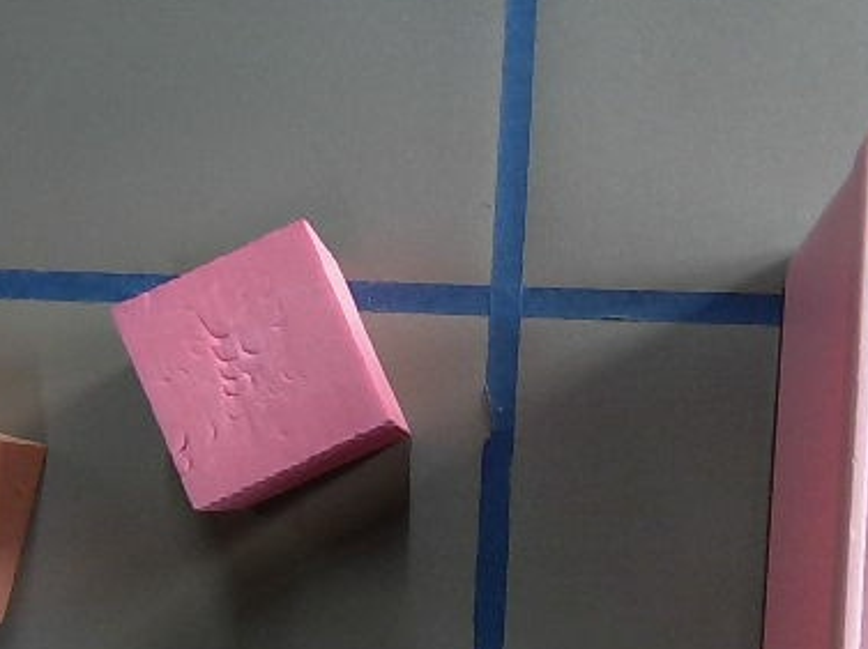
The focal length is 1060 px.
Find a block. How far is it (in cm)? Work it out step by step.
Location: (249, 348)
Edges: (156, 414), (363, 325)
Size in pixels = sqrt((363 - 156)^2 + (414 - 325)^2) = 225 px
Actual size: about 6.2 cm
Distance = focal length * actual size / size in pixels = 1060 * 6.2 / 225 = 29.2 cm
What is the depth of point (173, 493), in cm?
35.1
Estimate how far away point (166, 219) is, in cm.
35.5
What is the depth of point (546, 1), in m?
0.35
